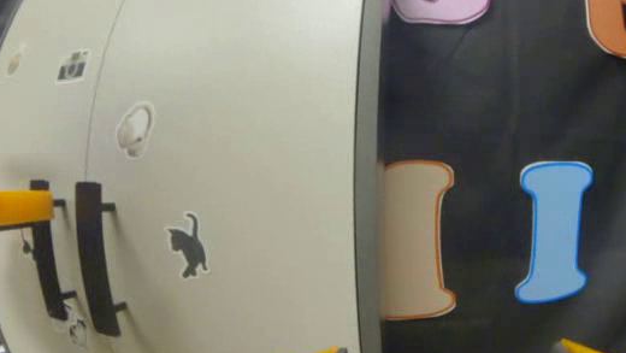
I'd like the distance from the camera to pixel (449,148). Answer in cm. Tell me briefly.
Answer: Close to 65.3cm.
I'd like the distance from the camera to pixel (350,24). Answer in cm. Tell me briefly.
Answer: Close to 29.7cm.
I'd like the distance from the camera to pixel (230,113). Answer in cm. Tell me briefly.
Answer: Close to 31.4cm.
I'd like the distance from the camera to pixel (306,180). Answer in cm. Tell me briefly.
Answer: Close to 29.8cm.
